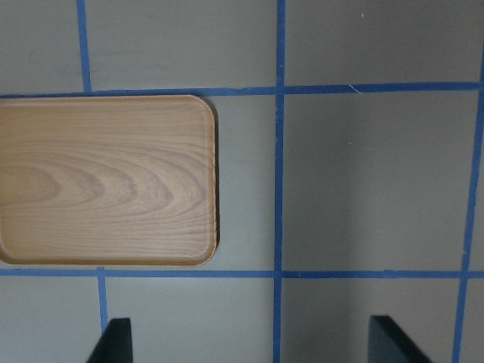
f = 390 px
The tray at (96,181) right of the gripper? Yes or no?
no

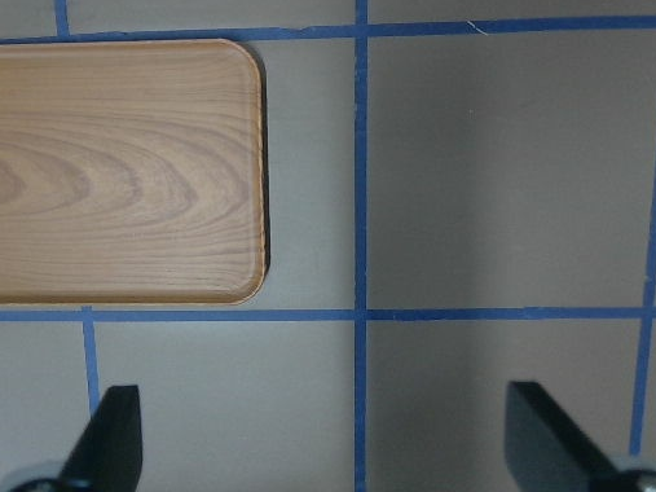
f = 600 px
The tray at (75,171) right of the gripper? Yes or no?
no

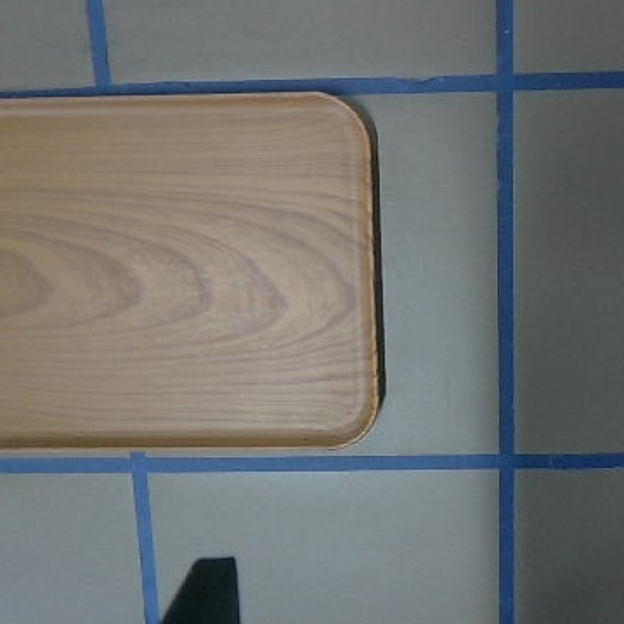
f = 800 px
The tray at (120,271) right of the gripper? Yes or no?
no

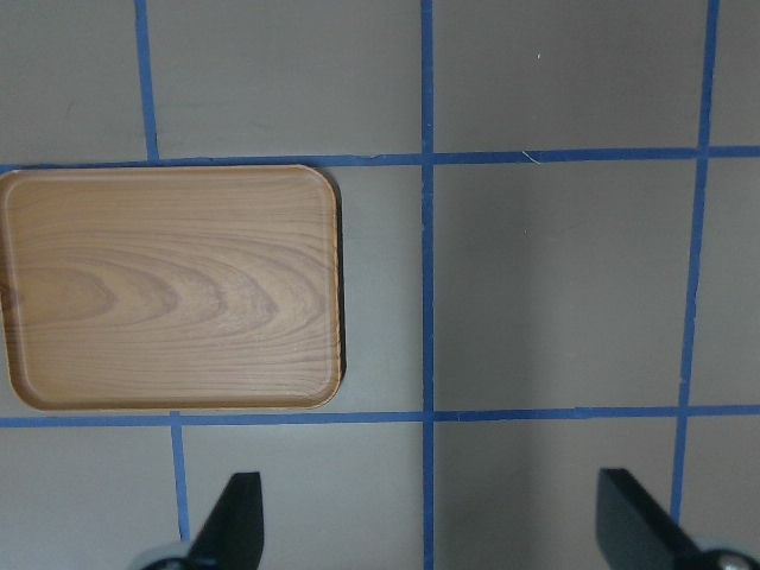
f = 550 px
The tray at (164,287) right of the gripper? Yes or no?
no

